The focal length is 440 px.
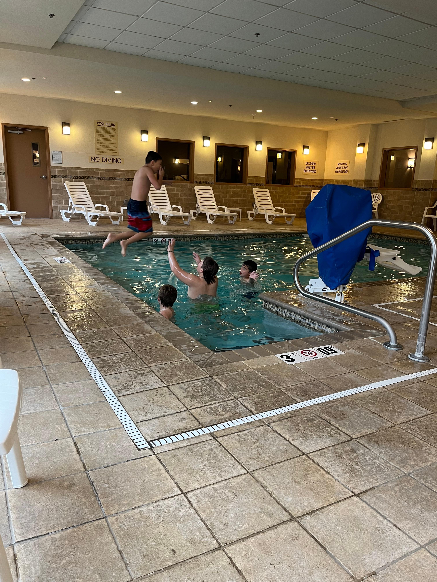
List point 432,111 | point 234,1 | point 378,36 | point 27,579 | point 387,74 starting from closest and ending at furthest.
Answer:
point 27,579 → point 234,1 → point 378,36 → point 387,74 → point 432,111

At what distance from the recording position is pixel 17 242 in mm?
7484

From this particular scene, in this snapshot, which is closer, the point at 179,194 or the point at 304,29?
the point at 304,29

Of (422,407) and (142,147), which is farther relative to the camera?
(142,147)

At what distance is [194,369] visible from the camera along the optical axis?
8.69 ft

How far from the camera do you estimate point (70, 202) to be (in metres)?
11.1

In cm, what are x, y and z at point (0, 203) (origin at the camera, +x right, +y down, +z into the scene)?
(-504, -202, 1005)

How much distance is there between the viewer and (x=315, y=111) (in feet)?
37.7

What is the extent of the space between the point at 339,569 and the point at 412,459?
73cm

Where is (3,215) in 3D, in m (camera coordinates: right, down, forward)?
(-5.33, -1.87, 10.80)

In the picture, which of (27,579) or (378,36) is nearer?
(27,579)

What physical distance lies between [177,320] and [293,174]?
11934 mm

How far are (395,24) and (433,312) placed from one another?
416 cm

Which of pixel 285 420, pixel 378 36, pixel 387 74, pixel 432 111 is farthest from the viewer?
pixel 432 111

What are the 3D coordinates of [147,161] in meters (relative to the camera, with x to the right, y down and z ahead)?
(-0.89, -1.62, 5.43)

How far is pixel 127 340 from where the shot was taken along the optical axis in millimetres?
3107

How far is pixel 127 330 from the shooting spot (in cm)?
331

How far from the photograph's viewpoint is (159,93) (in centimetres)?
980

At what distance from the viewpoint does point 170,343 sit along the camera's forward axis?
306 centimetres

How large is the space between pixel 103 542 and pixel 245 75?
9.04 meters

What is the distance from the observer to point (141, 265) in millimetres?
7281

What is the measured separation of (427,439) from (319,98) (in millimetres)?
9403

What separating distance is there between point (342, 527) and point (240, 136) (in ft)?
45.2
